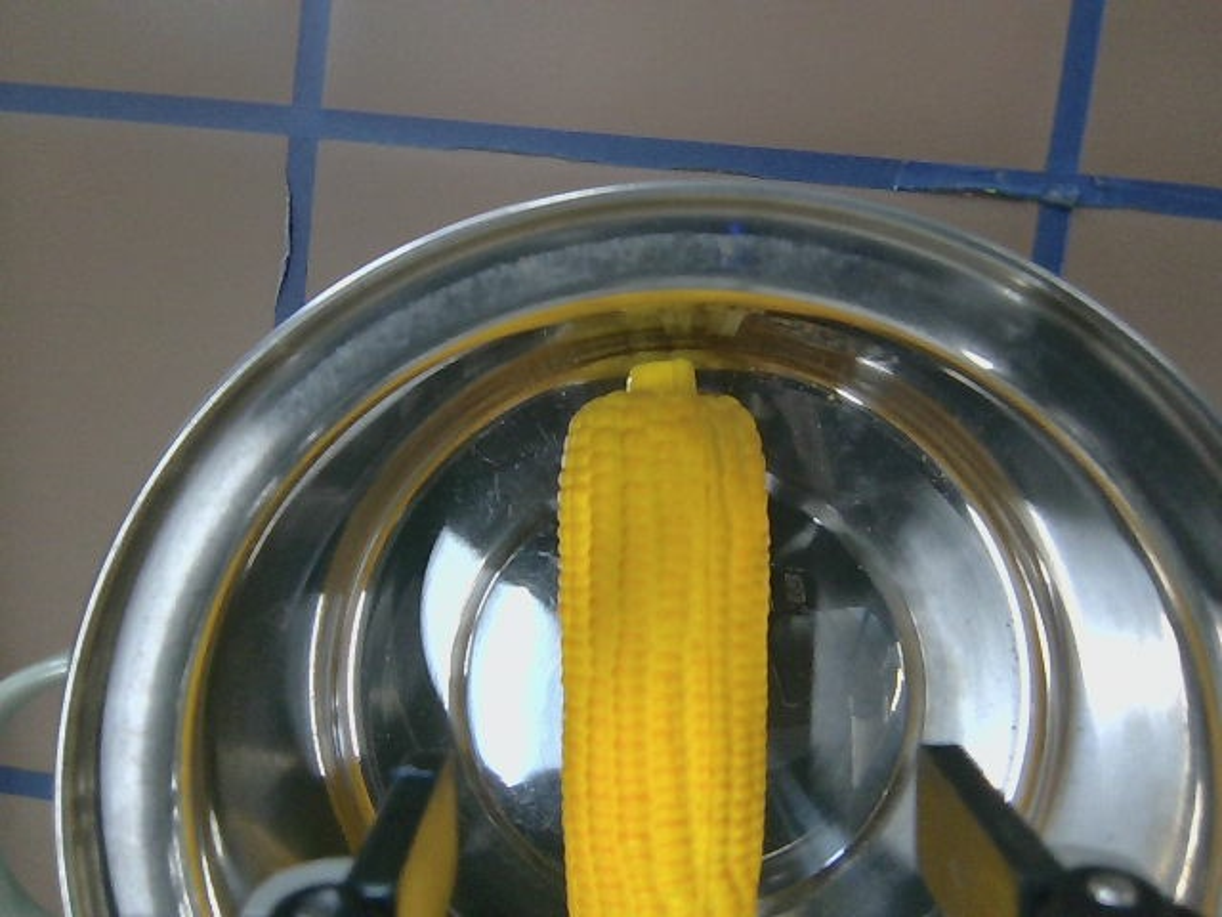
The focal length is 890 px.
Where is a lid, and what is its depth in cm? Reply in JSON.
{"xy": [325, 606], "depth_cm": 22.1}
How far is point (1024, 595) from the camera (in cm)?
21.5
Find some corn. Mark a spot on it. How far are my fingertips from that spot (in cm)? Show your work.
Where the fingertips would meet: at (680, 781), depth ≈ 16.0 cm
Corn: at (663, 497), depth ≈ 19.5 cm
Forward = object depth - fingertip depth = 19.5 - 16.0 = 3.5 cm
Right of the fingertips ≈ -0.1 cm
Down from the fingertips ≈ -5.0 cm
Straight-line distance = √(forward² + right² + down²) = √(3.5² + (-0.1)² + (-5.0)²) = 6.1 cm
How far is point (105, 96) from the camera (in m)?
0.292
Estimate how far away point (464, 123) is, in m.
0.284
